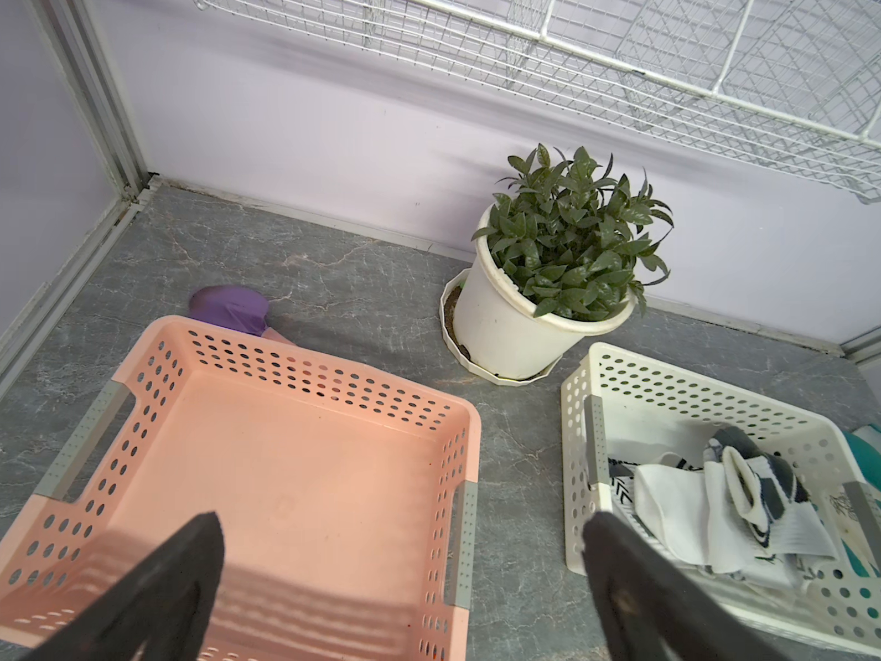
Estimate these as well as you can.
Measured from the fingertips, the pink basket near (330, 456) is 289 millimeters away.
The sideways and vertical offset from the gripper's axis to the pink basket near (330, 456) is 64 millimeters left and 188 millimeters down.
